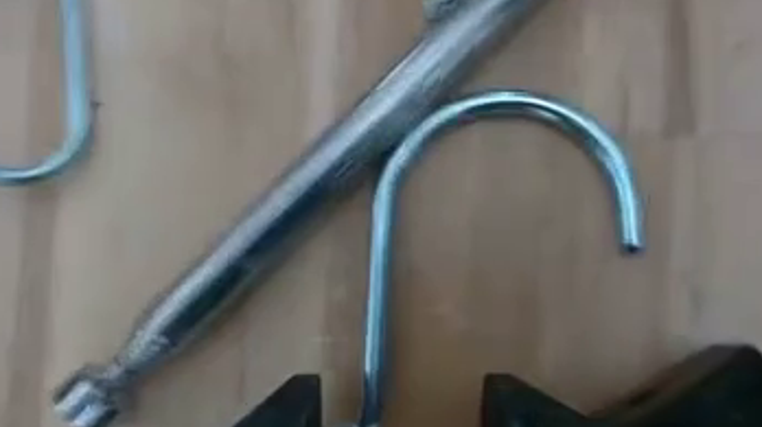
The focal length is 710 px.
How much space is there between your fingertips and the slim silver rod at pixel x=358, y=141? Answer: approx. 4.1 centimeters
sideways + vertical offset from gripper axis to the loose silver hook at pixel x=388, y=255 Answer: left 0.3 centimeters, then up 1.9 centimeters
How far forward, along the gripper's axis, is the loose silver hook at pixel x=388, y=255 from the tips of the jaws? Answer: approx. 1.2 centimeters
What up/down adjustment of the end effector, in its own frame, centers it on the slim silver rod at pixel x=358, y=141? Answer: up 3.7 centimeters
